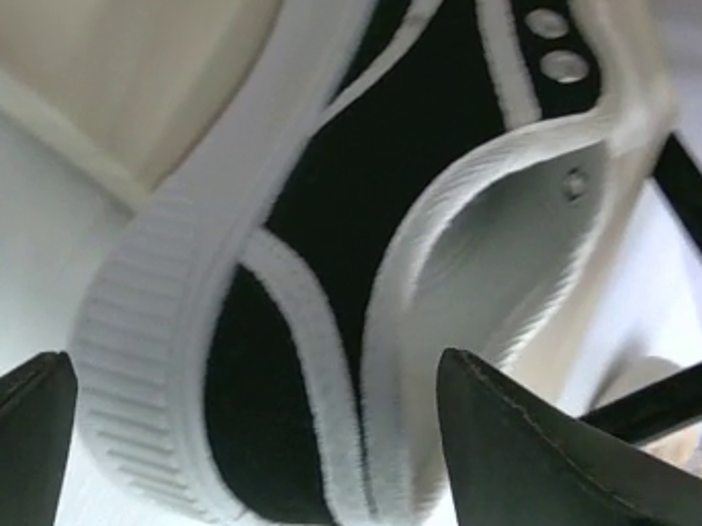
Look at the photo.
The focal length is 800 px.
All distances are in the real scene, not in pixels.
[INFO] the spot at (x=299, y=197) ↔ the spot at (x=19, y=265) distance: 8.8cm
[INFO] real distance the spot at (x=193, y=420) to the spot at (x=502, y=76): 9.8cm
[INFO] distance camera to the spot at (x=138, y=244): 16.7cm
